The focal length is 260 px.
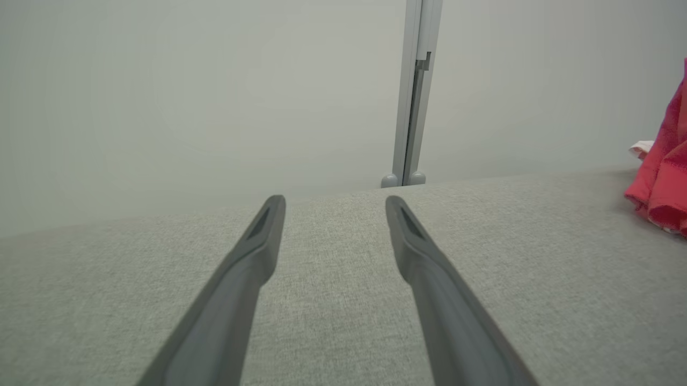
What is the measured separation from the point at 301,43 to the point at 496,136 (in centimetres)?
50.2

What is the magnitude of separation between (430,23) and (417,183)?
13.65 inches

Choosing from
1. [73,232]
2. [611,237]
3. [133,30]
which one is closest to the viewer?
[611,237]

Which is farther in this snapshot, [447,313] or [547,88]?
[547,88]

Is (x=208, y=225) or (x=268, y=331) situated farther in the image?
(x=208, y=225)

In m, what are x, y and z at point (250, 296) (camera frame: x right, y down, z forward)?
(-0.025, 0.031, 0.072)

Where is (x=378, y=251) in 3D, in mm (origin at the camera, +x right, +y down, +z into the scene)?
(29, 54, 212)

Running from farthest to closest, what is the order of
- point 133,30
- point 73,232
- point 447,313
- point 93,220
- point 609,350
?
point 93,220 > point 133,30 > point 73,232 > point 609,350 > point 447,313

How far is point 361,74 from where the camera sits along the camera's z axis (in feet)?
1.714

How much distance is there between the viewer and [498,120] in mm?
623

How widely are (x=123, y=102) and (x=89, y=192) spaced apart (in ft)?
0.731

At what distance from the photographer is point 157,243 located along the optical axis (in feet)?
0.776

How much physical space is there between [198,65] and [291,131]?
0.663 feet

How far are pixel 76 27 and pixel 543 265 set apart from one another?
706mm

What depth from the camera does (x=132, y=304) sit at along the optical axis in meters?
0.172

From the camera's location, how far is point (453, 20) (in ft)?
1.654

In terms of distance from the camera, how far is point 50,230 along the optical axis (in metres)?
0.275

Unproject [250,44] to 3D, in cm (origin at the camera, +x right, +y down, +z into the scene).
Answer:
(-16.5, -25.2, 46.7)

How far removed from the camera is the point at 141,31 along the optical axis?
0.429 metres

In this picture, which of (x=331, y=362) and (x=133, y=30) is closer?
(x=331, y=362)

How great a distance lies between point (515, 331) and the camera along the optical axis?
145mm

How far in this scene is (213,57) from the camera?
1.529 ft
